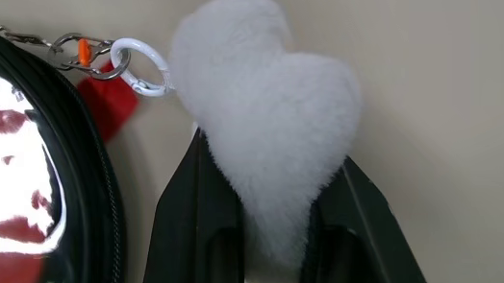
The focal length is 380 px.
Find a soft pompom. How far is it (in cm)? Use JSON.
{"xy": [276, 111], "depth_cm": 6.3}
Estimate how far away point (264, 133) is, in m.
0.06
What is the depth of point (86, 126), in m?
0.14
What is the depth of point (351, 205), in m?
0.06
